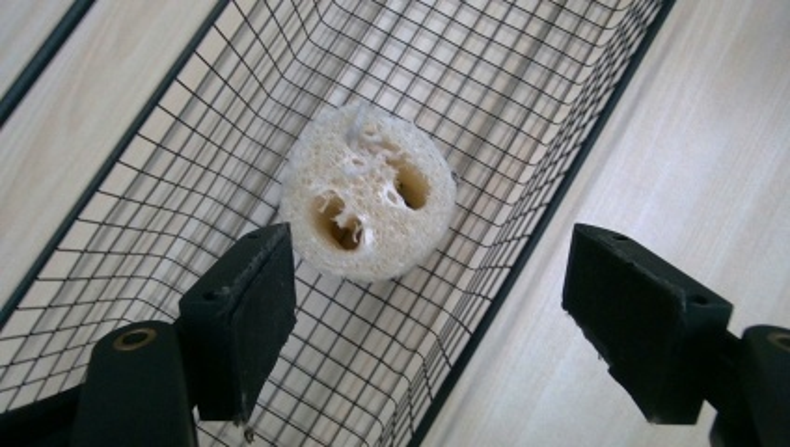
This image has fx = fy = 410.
Jaw opening for the pale round loofah sponge at (369, 183)?
a. 10 centimeters
b. 6 centimeters
b. 6 centimeters
Does the basket at (503, 73) or the pale round loofah sponge at (369, 183) sit farther from the camera?
a. the basket
b. the pale round loofah sponge
a. the basket
